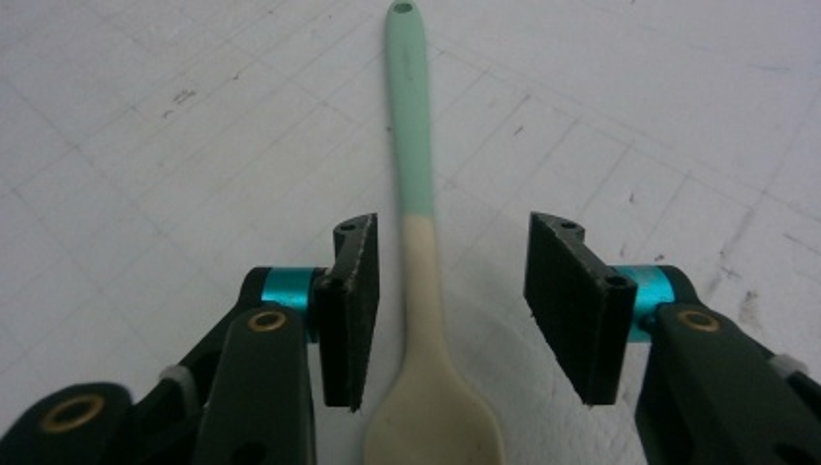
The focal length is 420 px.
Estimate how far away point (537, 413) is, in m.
0.104
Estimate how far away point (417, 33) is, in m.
0.172
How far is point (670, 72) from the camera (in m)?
0.155
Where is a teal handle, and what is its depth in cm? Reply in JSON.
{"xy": [405, 30], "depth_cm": 17.3}
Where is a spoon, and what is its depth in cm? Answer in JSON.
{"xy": [434, 427], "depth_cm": 10.2}
